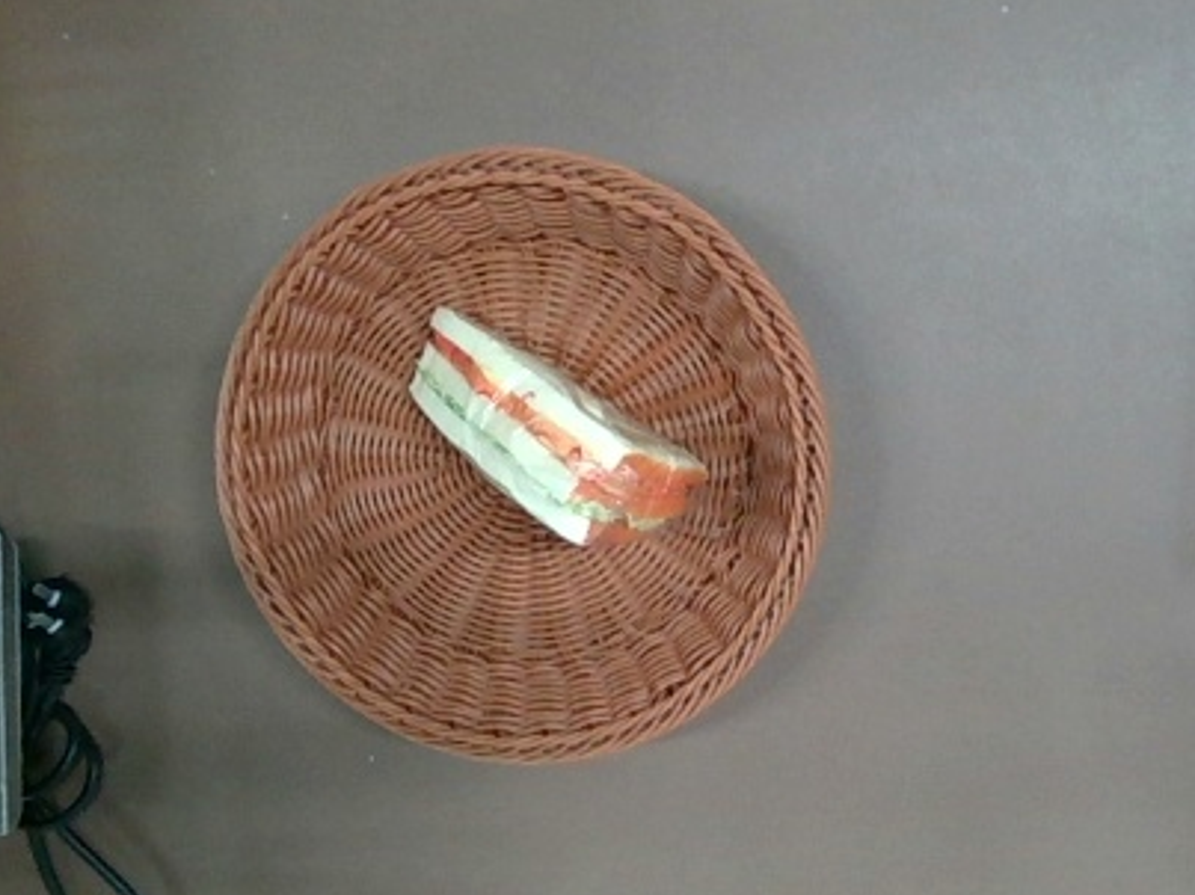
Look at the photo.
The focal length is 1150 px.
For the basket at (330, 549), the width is 11.3 inches.
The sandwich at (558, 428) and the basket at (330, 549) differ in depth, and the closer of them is the sandwich.
